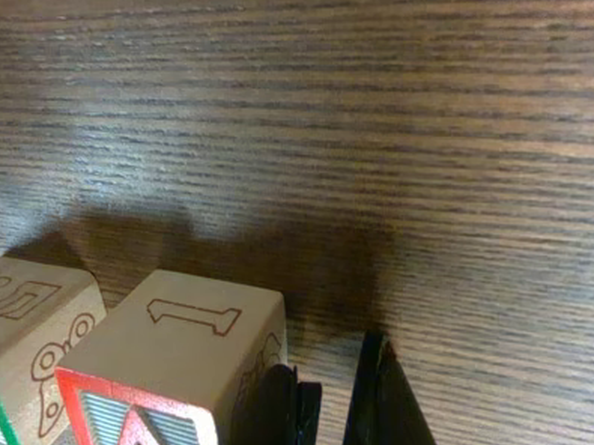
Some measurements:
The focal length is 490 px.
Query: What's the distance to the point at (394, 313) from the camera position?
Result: 0.091 metres or so.
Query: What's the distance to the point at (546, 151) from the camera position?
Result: 0.070 metres or so.
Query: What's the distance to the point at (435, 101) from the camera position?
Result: 0.071 metres or so.
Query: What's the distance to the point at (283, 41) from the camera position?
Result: 0.075 metres or so.
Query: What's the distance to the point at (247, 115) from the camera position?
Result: 0.082 metres or so.
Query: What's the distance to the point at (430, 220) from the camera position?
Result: 0.080 metres or so.
